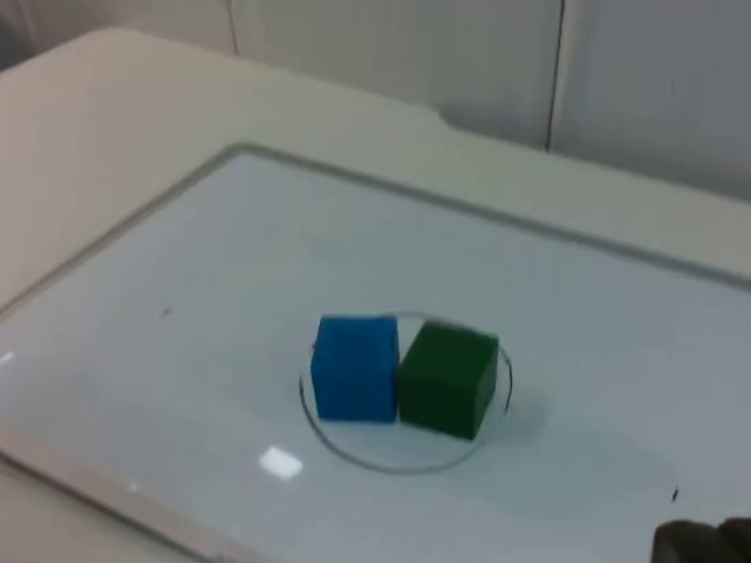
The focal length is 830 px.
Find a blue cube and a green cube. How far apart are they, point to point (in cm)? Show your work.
Blue cube: at (356, 357), depth ≈ 49.9 cm
Green cube: at (446, 376), depth ≈ 48.3 cm
Difference across the image ≈ 5.4 cm
Depth difference = 49.9 − 48.3 = 1.6 cm
Total distance = √(difference across the image² + depth difference²) = √(5.4² + 1.6²) = 5.6 cm
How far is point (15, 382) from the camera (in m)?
0.57
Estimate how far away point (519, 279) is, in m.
0.63
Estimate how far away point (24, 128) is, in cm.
85.5
